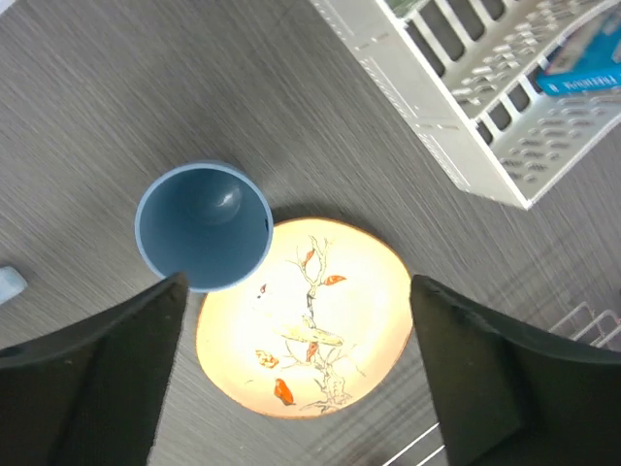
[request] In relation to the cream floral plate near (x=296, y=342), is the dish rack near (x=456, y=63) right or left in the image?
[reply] right
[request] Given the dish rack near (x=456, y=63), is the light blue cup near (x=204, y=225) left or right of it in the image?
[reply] left
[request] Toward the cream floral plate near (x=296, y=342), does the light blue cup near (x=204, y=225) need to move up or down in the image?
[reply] down
